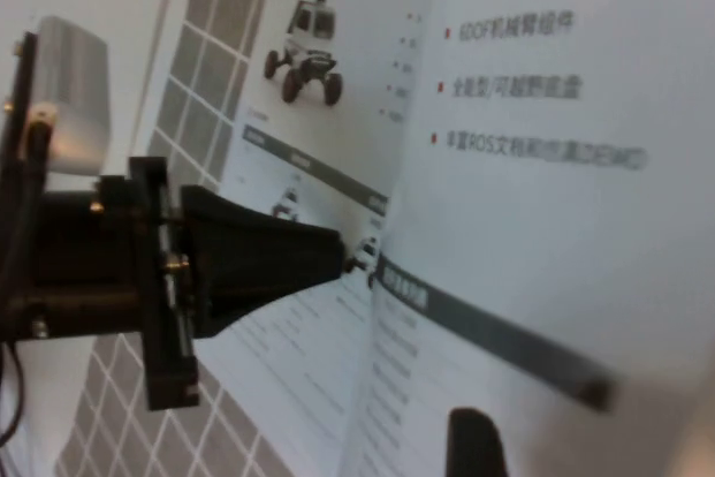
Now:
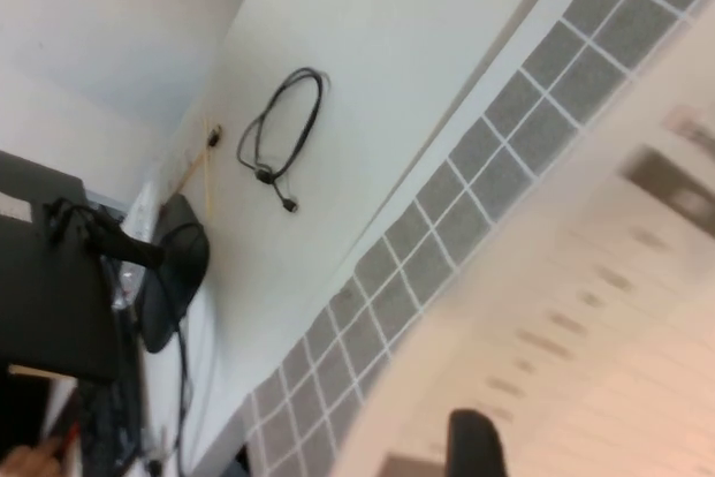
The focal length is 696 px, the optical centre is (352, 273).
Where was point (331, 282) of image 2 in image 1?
hidden
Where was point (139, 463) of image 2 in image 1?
out of view
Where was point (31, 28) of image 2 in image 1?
out of view
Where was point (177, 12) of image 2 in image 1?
out of view
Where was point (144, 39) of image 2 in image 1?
out of view
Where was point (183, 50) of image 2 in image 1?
out of view
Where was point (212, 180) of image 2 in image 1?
out of view
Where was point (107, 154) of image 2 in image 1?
out of view
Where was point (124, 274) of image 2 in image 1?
out of view
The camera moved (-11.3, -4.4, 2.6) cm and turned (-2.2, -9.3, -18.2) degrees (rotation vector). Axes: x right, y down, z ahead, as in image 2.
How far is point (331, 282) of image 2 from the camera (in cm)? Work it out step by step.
Same point in image 1: hidden, so can't triangulate
Estimated depth ≈ 61.1 cm
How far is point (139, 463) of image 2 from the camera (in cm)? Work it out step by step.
Same point in image 1: out of view, so can't triangulate
Estimated depth ≈ 82.8 cm
